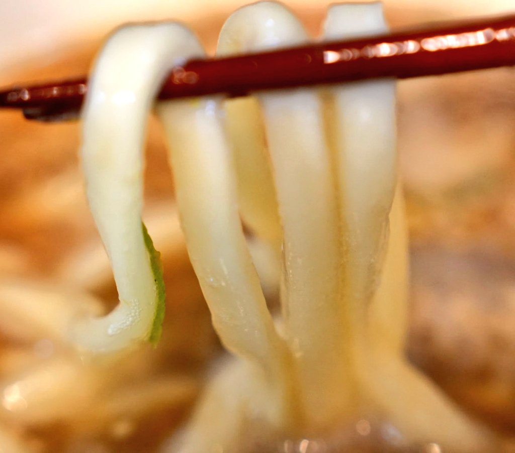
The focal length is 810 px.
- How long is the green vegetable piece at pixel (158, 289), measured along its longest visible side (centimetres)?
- ~1.3 centimetres
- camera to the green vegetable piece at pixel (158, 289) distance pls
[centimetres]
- ~8.5 centimetres
